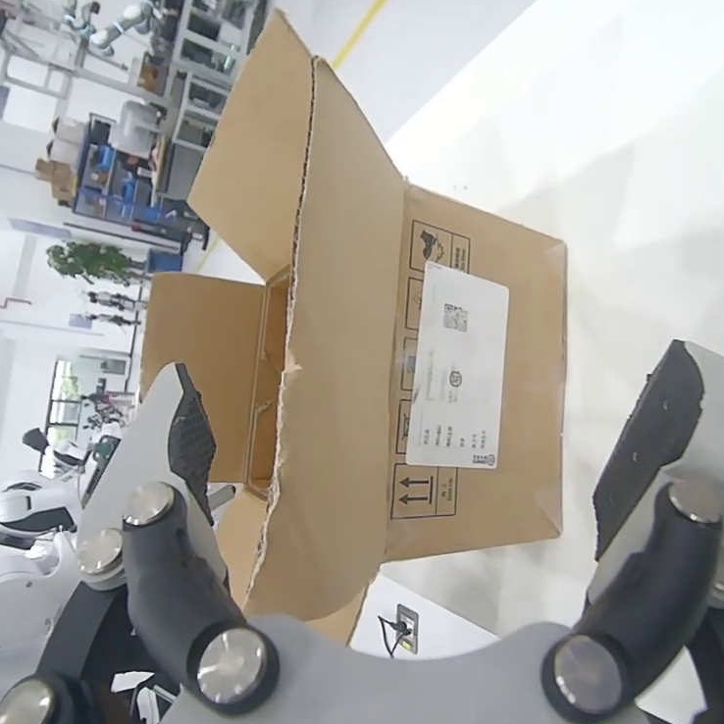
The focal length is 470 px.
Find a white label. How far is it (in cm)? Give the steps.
Pixel: (462, 332)
Edges: (450, 466), (469, 275)
Span in the image = sqrt((469 - 450)^2 + (466 - 275)^2) = 192 px
Real span: about 12.6 cm
Depth = focal length * real span / span in the image = 470 * 12.6 / 192 = 30.8 cm
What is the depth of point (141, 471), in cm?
9.1
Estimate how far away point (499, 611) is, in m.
0.375
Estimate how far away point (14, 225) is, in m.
4.718
